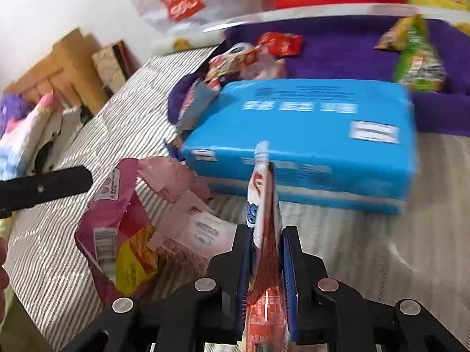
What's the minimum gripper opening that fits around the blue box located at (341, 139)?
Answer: 0.092 m
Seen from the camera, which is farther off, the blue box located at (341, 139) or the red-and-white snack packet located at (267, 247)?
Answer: the blue box
